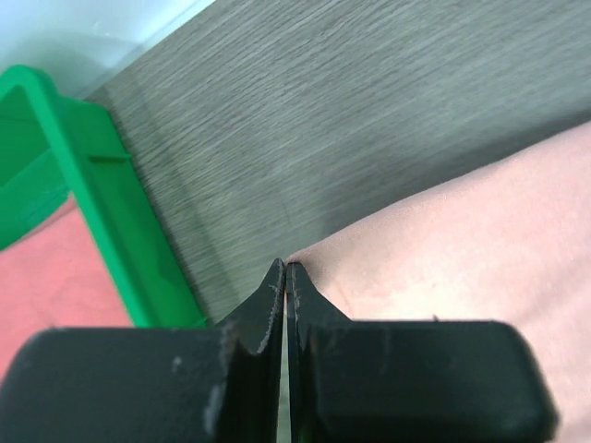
Input: Any idea how far point (262,39) is from point (453,267)? Give it in cm. Tell me briefly.
Output: Around 17.1 centimetres.
Input: How far does the camera sit from point (124,51)? Give it in cm. Tell me briefly.
Output: The depth is 25.3 centimetres.
Input: Depth to point (416,257), please. Give it in cm. Tell me briefly.
Output: I'd say 19.4 centimetres.
